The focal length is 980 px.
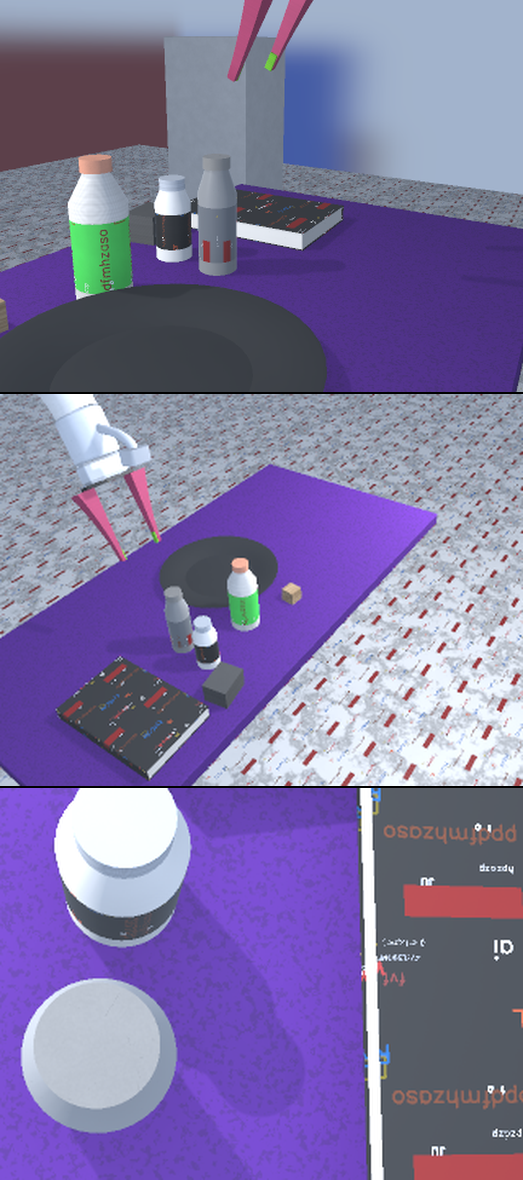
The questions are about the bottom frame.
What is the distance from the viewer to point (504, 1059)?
360 mm

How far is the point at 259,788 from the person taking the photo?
38.4cm

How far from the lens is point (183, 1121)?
0.363m

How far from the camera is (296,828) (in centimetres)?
38.5

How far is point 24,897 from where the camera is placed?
365mm

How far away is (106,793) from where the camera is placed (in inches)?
10.85

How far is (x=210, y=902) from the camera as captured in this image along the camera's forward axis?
37.6cm
